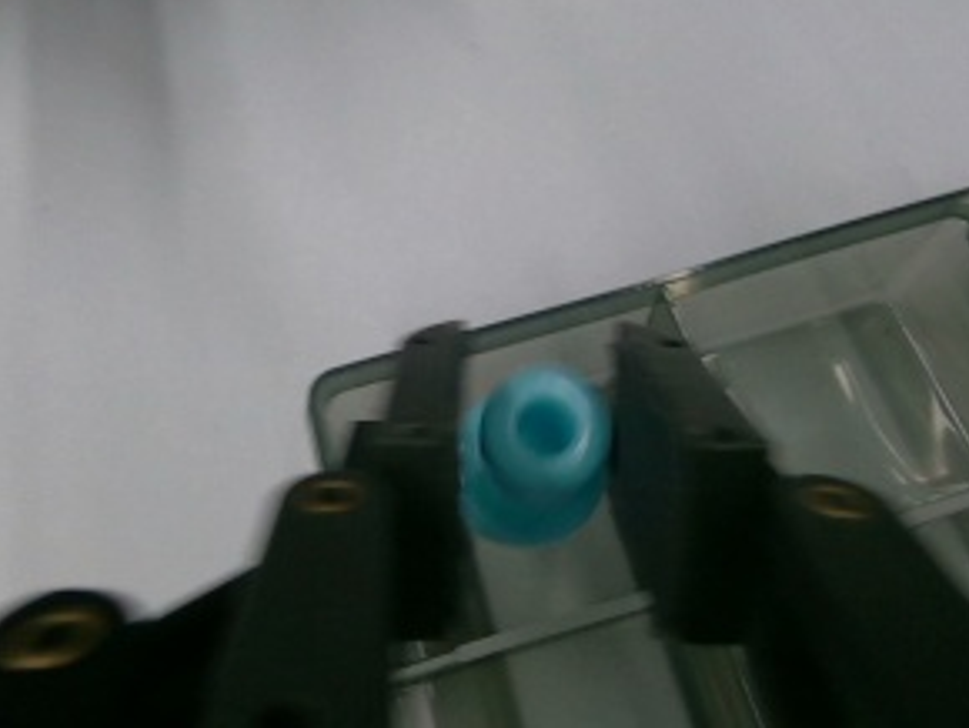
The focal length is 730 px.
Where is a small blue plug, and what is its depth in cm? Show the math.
Position in the image: (529, 459)
Edge pixels: (527, 546), (541, 370)
Size in pixels = √((541 − 527)² + (546 − 370)²) = 177 px
Physical size ≈ 2.3 cm
Distance from the camera = focal length × physical size / size in pixels = 730 × 2.3 / 177 = 9.5 cm
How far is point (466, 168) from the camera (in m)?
0.193
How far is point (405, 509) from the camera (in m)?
0.071
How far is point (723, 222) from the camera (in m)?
0.180
